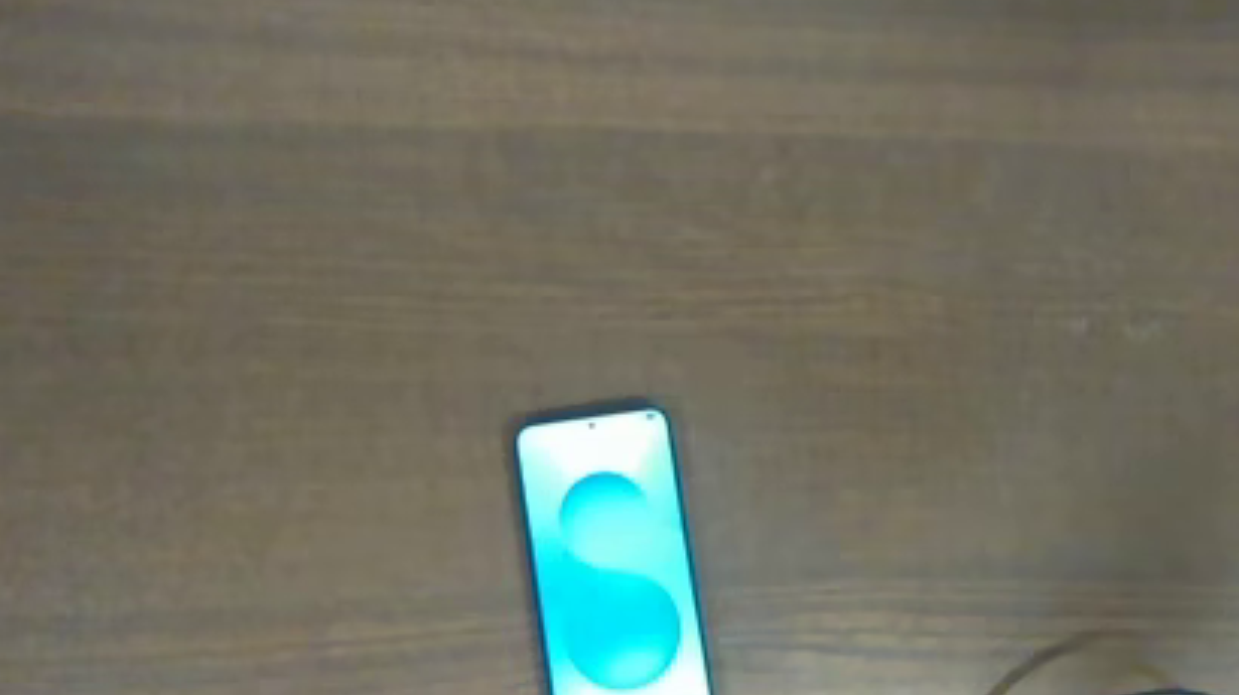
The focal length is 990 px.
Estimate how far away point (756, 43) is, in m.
0.515
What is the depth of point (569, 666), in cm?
45.6
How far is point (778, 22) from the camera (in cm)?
51.8
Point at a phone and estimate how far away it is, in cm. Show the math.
Location: (624, 636)
Edge pixels: (537, 591), (689, 566)
Span in pixels = sqrt((689 - 537)^2 + (591 - 566)^2) = 154 px
Actual span ≈ 7.3 cm
Distance from the camera = focal length * actual span / span in pixels = 990 * 7.3 / 154 = 46.9 cm
